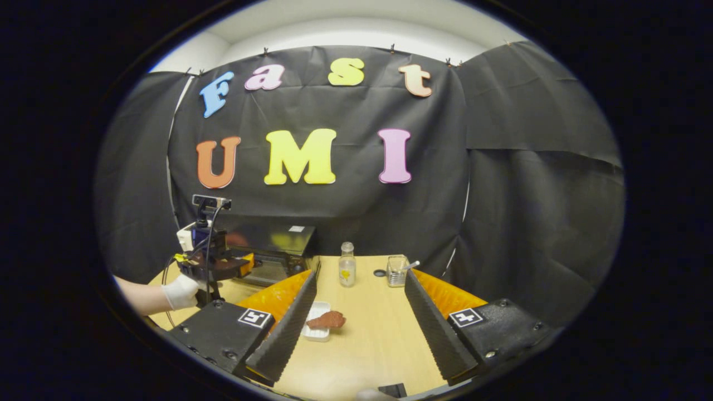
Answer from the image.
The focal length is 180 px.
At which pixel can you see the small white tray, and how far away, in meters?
column 317, row 332, 0.342 m
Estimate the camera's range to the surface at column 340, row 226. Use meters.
about 0.866 m
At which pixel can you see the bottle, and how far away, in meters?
column 347, row 264, 0.557 m
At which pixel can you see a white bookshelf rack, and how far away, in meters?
I don't see the white bookshelf rack anywhere in the frame.
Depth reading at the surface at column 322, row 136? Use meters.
about 0.789 m
